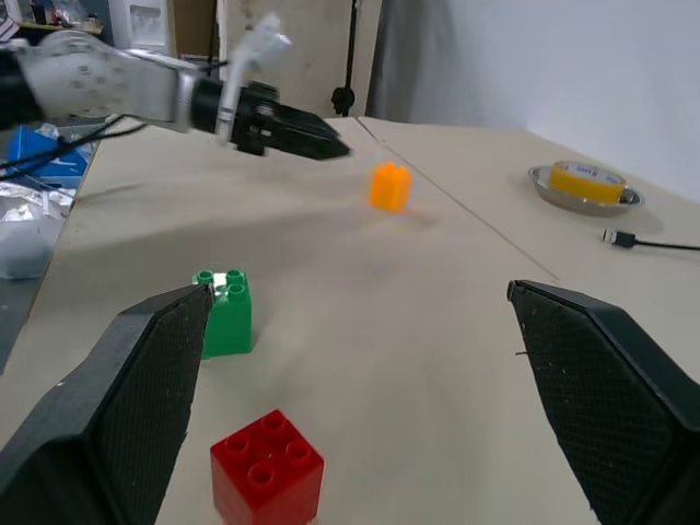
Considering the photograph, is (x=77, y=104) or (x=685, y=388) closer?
(x=685, y=388)

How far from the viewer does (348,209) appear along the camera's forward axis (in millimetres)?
455

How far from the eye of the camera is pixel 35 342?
0.244 m

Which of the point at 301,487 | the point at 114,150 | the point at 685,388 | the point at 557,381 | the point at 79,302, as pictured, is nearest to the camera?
the point at 685,388

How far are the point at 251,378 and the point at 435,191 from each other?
14.61 inches

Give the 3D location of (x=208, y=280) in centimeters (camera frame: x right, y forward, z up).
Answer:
(-7.7, 24.7, -1.2)

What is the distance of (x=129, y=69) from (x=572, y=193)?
0.513 meters

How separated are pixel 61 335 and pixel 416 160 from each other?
1.672ft

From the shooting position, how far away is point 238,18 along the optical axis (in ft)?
3.679

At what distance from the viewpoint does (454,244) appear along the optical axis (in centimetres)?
42.0

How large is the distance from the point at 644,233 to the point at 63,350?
23.02 inches

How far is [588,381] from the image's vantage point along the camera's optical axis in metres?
0.073

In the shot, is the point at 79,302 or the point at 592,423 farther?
the point at 79,302

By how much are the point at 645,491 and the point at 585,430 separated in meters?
0.013

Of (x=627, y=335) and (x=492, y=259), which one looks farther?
(x=492, y=259)

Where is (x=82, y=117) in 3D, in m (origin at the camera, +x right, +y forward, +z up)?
(-0.214, 0.353, 0.117)

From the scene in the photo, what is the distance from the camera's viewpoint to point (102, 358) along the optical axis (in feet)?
0.215

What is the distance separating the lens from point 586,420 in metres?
0.073

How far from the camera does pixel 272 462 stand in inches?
6.20

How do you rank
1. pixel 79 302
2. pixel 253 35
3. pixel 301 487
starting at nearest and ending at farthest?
pixel 301 487 < pixel 79 302 < pixel 253 35

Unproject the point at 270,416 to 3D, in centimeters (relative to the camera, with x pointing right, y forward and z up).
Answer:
(-2.9, 17.2, -6.2)

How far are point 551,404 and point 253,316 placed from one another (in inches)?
8.98

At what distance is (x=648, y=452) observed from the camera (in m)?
0.060
